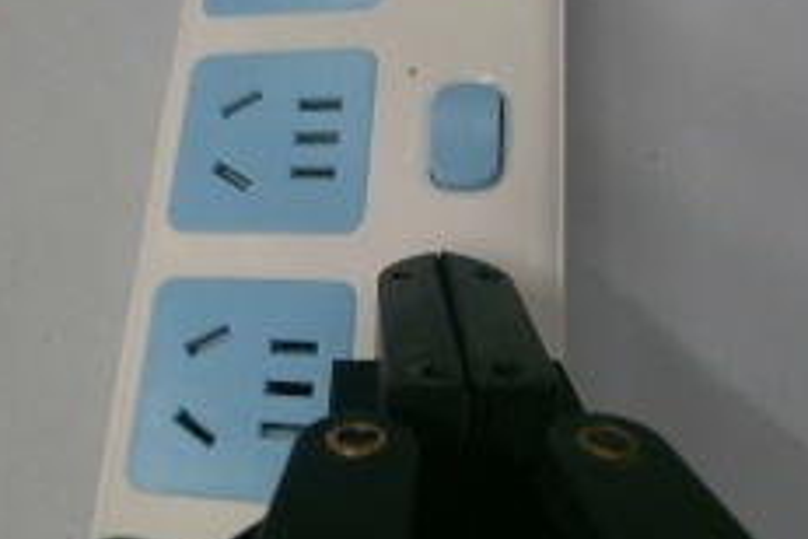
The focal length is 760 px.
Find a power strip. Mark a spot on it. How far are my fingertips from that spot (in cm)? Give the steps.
Where the fingertips would meet: pixel (419, 303), depth ≈ 11.2 cm
Power strip: pixel (358, 152), depth ≈ 12.5 cm
Forward = object depth − fingertip depth = 12.5 − 11.2 = 1.3 cm
Right of the fingertips ≈ -0.9 cm
Down from the fingertips ≈ -2.4 cm
Distance = √(forward² + right² + down²) = √(1.3² + (-0.9)² + (-2.4)²) = 2.9 cm
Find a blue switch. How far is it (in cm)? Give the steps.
Pixel: (466, 145)
Edge pixels: (431, 138), (501, 138)
Apparent size = 501 − 431 = 70 px
Physical size ≈ 1.1 cm
Distance = focal length × physical size ÷ apparent size = 760 × 1.1 ÷ 70 = 11.9 cm
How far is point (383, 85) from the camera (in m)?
0.13
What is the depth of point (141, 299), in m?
0.13
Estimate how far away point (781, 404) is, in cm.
12.9
